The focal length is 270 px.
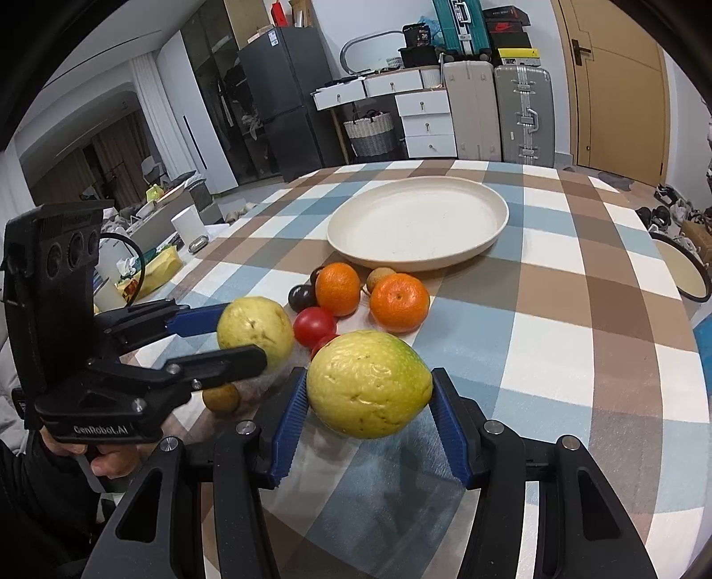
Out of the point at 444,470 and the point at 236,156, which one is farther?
the point at 236,156

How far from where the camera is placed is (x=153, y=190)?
3.463 feet

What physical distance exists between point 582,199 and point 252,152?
9.380ft

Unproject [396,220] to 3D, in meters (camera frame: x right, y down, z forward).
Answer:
(0.033, -0.105, 0.312)

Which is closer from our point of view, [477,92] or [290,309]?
[290,309]

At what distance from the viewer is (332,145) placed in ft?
6.41

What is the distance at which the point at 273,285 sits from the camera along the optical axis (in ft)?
0.93

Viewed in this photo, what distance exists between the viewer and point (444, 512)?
10.6 cm

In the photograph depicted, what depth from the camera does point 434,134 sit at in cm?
148.3

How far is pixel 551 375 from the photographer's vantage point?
5.54 inches

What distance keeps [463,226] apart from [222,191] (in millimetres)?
3506

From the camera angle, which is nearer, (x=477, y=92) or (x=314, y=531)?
(x=314, y=531)

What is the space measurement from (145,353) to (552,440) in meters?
0.42

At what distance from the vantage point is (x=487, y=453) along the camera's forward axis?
67 millimetres

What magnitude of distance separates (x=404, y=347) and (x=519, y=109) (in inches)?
68.01

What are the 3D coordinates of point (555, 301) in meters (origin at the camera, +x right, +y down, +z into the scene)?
(0.147, -0.006, 0.178)

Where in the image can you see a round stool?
(682, 272)

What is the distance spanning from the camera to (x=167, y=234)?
1.03 metres
